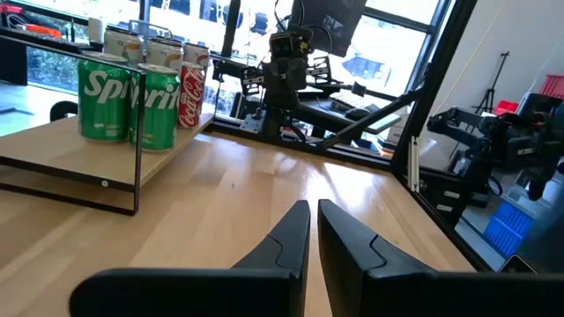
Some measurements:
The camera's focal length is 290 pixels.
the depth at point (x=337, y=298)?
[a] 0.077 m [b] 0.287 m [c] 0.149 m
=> [a] 0.077 m
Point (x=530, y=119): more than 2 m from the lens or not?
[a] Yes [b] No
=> [b] No
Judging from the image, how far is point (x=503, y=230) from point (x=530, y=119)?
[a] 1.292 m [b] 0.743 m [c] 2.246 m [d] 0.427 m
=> [c] 2.246 m
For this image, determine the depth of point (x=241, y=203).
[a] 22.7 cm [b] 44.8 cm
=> [b] 44.8 cm
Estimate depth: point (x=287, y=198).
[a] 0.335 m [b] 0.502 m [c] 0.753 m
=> [b] 0.502 m
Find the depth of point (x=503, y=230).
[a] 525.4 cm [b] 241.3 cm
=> [b] 241.3 cm
